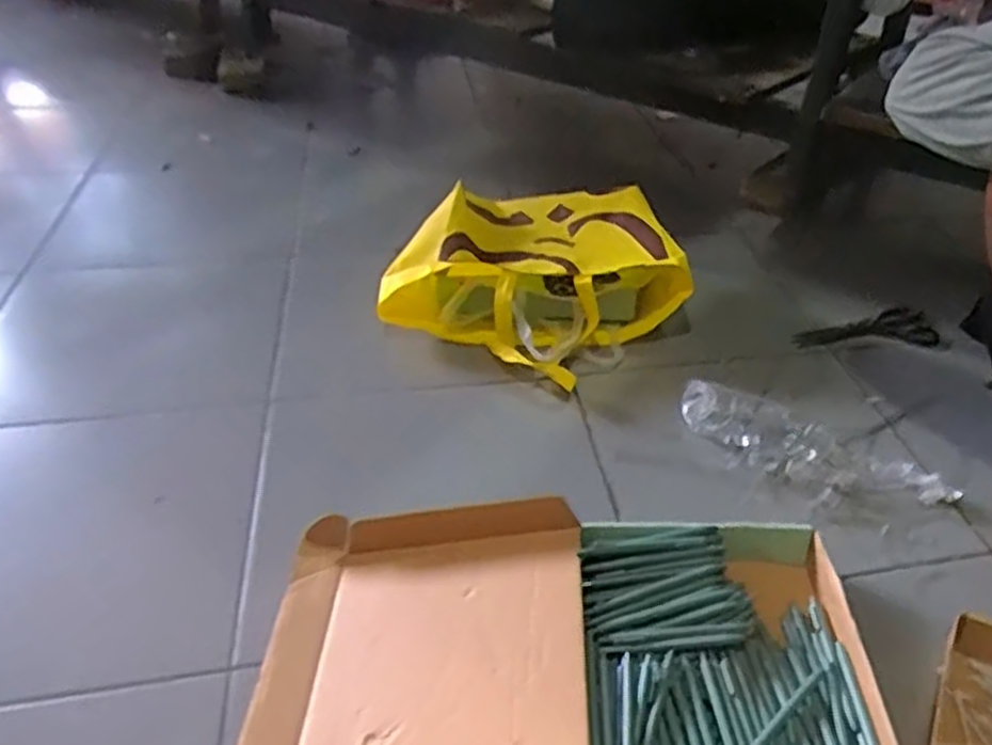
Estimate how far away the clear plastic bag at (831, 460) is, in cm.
102.4
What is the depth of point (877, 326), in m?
1.29
